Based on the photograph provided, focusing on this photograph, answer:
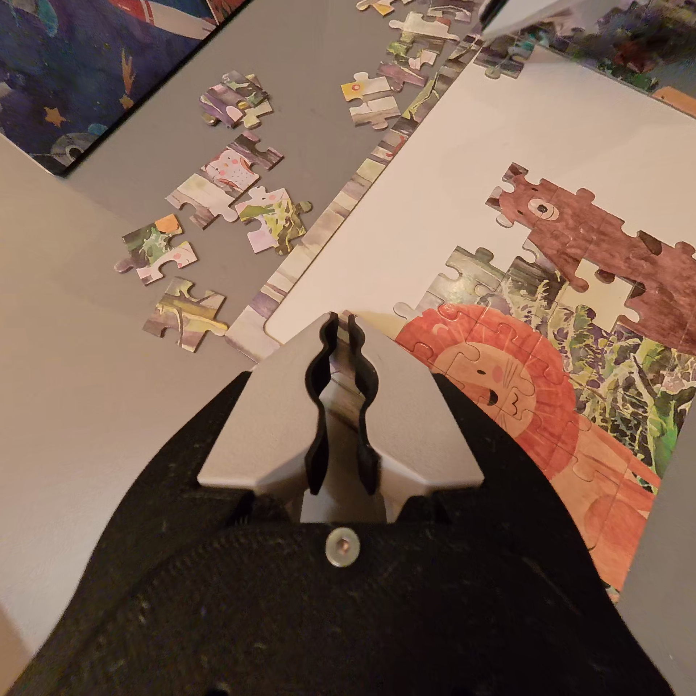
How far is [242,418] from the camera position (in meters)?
0.079

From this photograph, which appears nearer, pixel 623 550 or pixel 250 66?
pixel 623 550

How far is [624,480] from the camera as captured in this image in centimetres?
13.9

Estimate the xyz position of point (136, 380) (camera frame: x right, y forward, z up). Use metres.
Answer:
(-0.107, 0.148, -0.016)

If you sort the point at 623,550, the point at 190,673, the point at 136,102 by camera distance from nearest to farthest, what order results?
the point at 190,673 → the point at 623,550 → the point at 136,102

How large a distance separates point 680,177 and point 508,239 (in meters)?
0.120

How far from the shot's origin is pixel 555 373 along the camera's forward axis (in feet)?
0.495

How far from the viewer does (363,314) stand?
0.158 m

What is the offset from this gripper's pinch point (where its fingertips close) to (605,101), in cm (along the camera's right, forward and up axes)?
(17.0, 4.0, 14.9)

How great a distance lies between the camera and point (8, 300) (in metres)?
0.157

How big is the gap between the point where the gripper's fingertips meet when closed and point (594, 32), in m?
0.278

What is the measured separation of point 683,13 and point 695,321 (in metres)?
0.242

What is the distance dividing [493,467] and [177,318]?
158 millimetres

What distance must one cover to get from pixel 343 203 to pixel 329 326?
9.1cm

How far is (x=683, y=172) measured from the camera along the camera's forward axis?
0.592 feet

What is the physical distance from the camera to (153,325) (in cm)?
15.5

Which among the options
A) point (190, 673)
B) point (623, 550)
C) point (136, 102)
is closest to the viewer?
point (190, 673)

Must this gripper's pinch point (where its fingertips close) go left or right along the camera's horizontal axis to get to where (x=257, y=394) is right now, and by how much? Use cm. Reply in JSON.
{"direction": "left", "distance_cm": 2.7}

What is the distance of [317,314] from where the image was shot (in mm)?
157

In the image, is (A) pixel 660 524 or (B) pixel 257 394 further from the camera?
(A) pixel 660 524

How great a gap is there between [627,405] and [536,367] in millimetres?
47

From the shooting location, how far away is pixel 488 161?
7.14 inches

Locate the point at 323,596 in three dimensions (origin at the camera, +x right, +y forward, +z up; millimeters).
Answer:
(-4, 45, -38)

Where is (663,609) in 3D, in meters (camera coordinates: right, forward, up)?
(0.137, 0.127, -0.114)

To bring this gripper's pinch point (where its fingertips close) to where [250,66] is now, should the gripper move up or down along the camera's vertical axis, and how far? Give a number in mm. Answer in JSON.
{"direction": "up", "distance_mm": 175}

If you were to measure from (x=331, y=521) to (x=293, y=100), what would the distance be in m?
0.250

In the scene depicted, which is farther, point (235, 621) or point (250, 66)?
point (250, 66)
